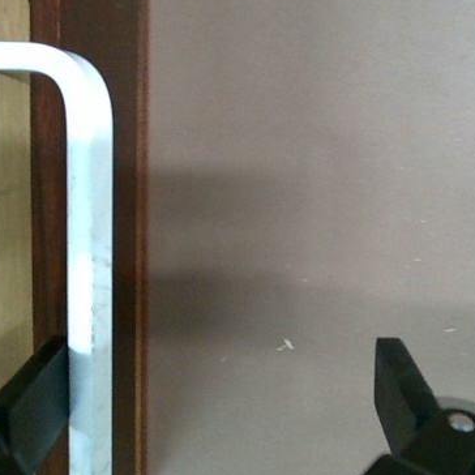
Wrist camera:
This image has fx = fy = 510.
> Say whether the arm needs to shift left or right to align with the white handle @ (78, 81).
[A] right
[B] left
B
